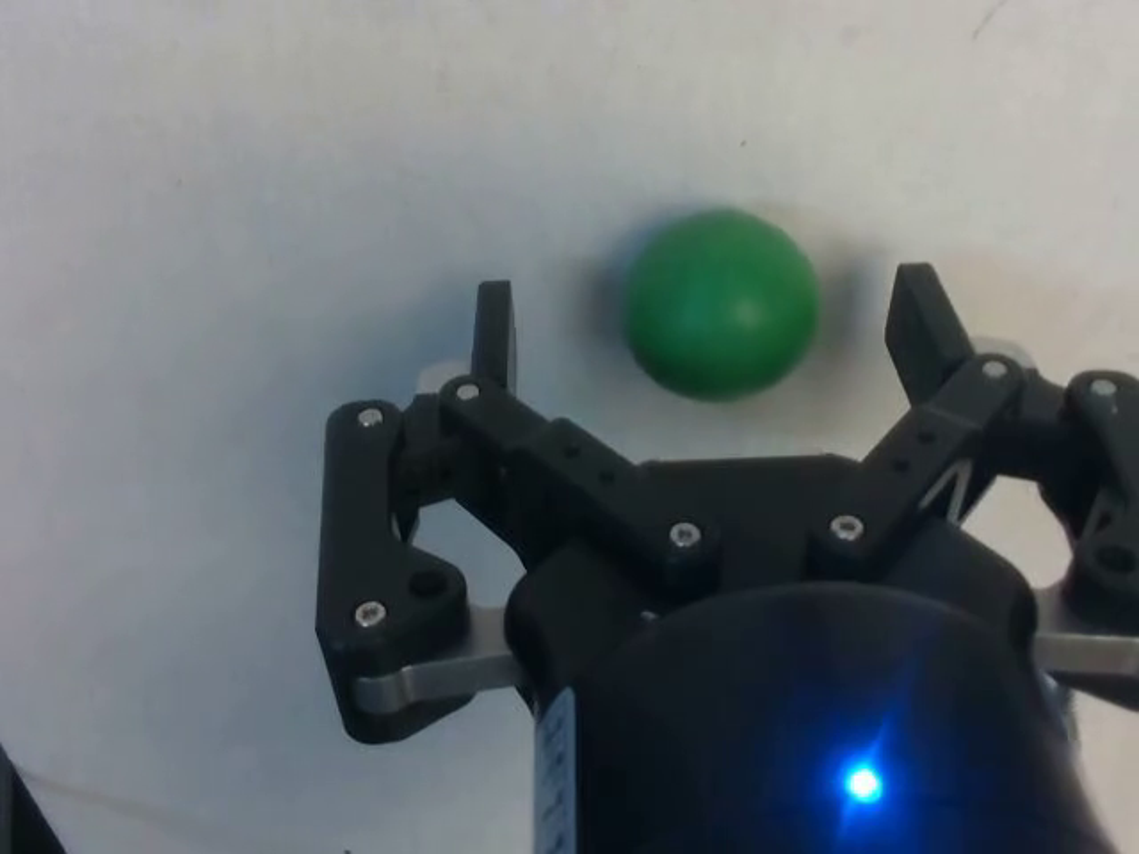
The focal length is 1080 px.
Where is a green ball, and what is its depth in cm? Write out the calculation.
Position in the image: (723, 303)
Opposite edges: (623, 304), (819, 304)
Span in pixels = 819 − 623 = 196 px
True span ≈ 4.3 cm
Depth = focal length × true span ÷ span in pixels = 1080 × 4.3 ÷ 196 = 23.7 cm
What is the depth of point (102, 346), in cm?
28.8
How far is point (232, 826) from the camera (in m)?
0.442
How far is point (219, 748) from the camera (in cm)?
40.7
